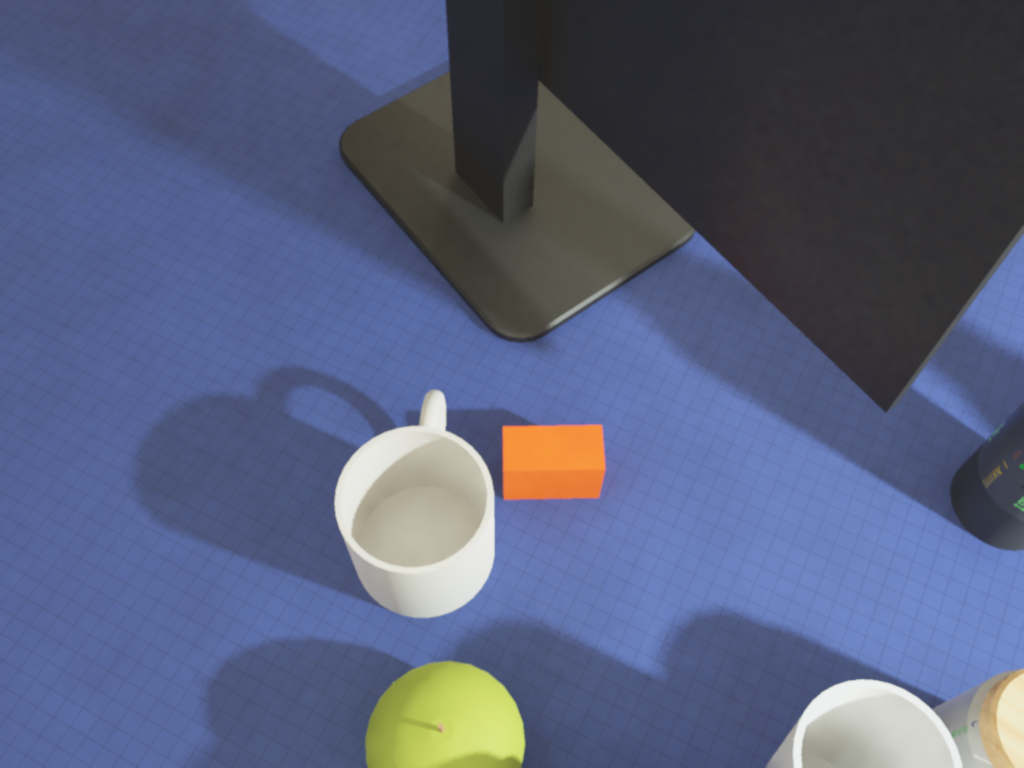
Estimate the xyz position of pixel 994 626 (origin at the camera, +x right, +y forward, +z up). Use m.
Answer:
(0.266, 0.556, -0.134)

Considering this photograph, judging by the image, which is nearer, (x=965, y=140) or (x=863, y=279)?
(x=965, y=140)

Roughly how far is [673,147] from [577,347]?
168 mm

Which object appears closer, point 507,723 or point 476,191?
point 507,723

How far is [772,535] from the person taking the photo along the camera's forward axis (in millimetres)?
580

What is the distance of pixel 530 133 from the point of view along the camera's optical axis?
616mm

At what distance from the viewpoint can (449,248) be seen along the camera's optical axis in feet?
2.177

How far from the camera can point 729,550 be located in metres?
0.575

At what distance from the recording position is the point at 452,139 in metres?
0.709

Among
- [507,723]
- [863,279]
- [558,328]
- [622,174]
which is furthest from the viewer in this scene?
[622,174]

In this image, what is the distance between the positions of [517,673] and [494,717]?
0.242ft

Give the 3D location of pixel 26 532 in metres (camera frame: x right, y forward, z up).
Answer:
(-0.278, 0.576, -0.085)

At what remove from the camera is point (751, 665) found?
0.544 metres

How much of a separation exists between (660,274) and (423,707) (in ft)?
1.086

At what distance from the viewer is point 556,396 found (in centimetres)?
62.2

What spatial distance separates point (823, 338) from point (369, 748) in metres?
0.293

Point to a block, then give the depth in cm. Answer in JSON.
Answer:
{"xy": [553, 462], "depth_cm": 55.6}

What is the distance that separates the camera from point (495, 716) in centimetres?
46.9
